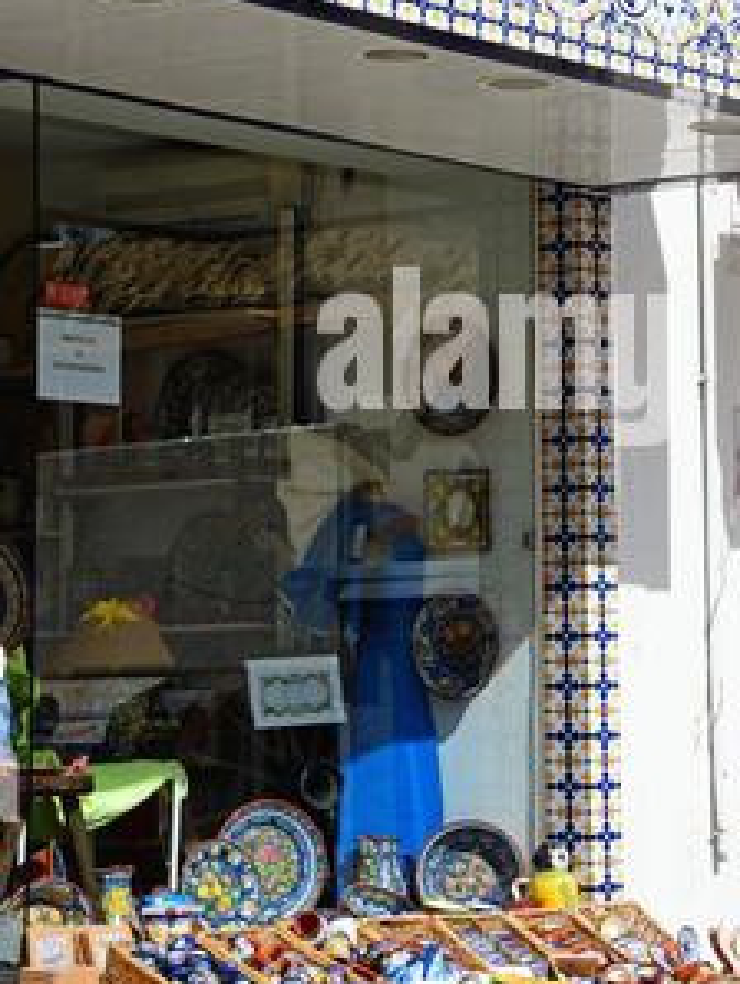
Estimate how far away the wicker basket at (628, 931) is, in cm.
1058.6
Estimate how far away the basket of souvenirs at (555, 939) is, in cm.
1027.7
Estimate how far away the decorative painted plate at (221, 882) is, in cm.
1063.3
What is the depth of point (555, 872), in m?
10.945
